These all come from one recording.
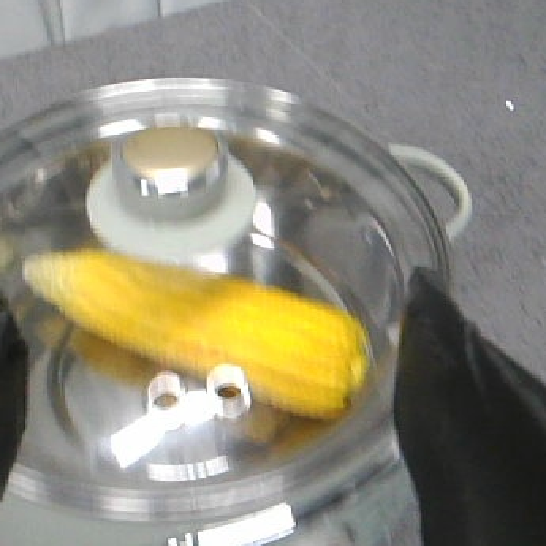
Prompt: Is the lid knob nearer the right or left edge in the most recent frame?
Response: left

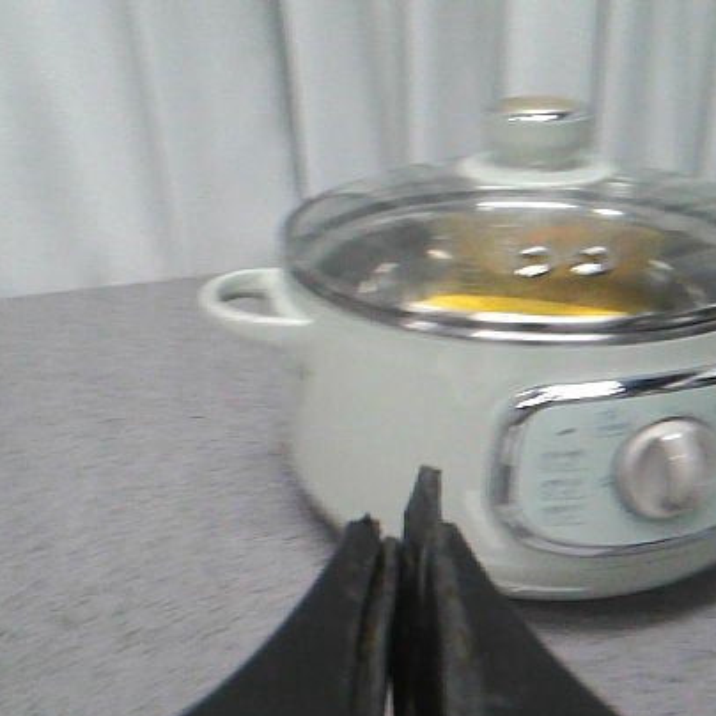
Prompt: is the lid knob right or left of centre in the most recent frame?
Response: right

